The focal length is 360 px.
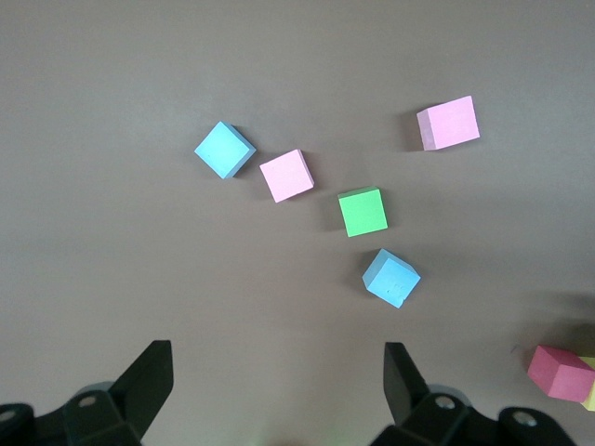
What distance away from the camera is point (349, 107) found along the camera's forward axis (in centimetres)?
56.5

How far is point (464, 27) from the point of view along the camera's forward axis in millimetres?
533

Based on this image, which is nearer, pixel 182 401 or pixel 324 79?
pixel 324 79

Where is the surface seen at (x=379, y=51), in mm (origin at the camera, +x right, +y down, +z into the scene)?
(121, -268, 546)

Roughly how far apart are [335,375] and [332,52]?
0.551m

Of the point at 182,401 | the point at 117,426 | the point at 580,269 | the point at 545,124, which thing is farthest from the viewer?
the point at 182,401

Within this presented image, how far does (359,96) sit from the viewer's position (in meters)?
0.561

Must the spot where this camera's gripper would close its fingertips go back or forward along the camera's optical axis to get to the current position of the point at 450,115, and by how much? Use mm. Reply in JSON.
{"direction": "forward", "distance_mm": 339}

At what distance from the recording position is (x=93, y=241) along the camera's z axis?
0.632 m

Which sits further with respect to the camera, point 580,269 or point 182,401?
point 182,401

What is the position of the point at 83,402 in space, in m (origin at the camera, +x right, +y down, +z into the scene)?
(-0.063, 0.051, 0.103)

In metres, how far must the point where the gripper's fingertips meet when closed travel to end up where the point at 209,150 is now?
0.425

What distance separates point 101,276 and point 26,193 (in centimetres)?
19.0

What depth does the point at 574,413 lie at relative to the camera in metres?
0.646

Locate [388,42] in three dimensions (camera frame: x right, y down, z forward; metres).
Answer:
(0.133, -0.280, 0.543)

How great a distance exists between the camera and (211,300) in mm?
642

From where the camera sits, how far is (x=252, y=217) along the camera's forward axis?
0.608m

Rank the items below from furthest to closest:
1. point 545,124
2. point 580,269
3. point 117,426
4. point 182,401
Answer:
point 182,401, point 580,269, point 545,124, point 117,426

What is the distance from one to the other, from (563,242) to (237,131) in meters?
0.563

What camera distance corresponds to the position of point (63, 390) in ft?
2.284

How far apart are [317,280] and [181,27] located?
460mm

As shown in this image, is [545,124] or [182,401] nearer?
[545,124]

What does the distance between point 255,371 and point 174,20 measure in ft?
1.994

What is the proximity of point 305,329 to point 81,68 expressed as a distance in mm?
572

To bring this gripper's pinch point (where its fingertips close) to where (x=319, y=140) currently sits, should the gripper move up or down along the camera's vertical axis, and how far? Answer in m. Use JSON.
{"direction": "up", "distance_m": 0.200}

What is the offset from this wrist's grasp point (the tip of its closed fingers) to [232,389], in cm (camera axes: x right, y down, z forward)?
(-11.7, 24.5, 51.1)

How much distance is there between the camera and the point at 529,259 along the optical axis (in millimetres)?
596
